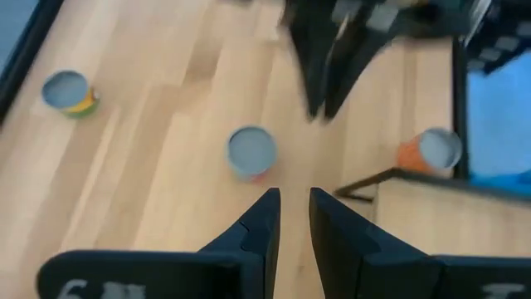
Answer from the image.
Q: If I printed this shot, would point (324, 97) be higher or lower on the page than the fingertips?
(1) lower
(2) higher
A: 2
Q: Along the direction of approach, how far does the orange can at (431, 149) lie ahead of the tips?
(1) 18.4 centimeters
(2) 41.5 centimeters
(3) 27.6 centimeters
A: 3
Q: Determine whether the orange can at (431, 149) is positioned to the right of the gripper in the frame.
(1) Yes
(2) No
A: 1
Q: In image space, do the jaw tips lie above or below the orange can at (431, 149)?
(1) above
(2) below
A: 2
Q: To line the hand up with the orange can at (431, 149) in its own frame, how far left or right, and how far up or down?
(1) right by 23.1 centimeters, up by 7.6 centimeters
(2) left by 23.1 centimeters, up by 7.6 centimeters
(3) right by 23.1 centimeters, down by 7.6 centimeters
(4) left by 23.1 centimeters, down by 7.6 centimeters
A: 3
